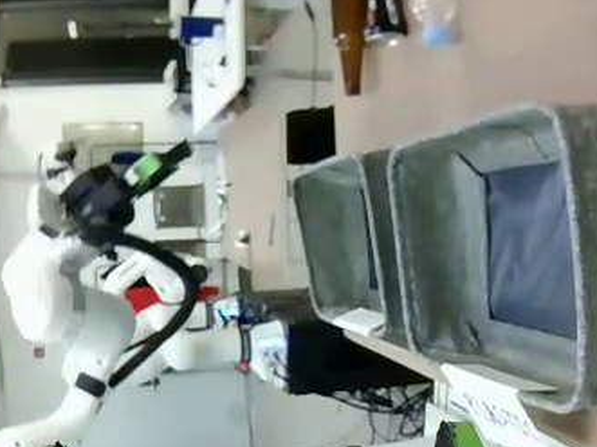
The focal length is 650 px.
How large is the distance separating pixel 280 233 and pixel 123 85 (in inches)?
169.66

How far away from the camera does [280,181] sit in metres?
2.084

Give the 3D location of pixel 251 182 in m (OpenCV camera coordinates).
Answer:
(-0.172, -0.152, 2.445)

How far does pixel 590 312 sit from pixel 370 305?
605 mm

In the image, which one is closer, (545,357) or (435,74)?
(545,357)

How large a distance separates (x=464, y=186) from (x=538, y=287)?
14.4 cm

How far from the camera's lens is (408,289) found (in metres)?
0.675

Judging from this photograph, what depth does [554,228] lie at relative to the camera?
56.9 centimetres

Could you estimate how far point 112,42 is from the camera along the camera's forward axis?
589.0cm

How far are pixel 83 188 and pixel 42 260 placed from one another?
109mm

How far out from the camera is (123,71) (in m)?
5.906

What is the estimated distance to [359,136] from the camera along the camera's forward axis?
104.7cm

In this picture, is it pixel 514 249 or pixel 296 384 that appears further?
pixel 296 384

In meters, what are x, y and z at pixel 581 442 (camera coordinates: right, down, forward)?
(0.258, 0.188, 0.529)

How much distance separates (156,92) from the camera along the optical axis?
5.963 meters

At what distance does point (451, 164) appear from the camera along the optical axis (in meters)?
0.686

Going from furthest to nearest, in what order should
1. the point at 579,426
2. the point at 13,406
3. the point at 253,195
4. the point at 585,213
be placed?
1. the point at 13,406
2. the point at 253,195
3. the point at 579,426
4. the point at 585,213

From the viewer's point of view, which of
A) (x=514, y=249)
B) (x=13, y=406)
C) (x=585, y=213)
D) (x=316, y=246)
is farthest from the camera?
(x=13, y=406)

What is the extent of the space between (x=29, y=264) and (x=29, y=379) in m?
5.189

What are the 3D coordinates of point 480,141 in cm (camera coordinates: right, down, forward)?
(17.3, -8.0, 60.9)

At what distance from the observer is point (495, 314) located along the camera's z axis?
66.2cm

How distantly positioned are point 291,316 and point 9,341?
13.958ft

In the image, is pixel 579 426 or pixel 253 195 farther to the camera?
pixel 253 195
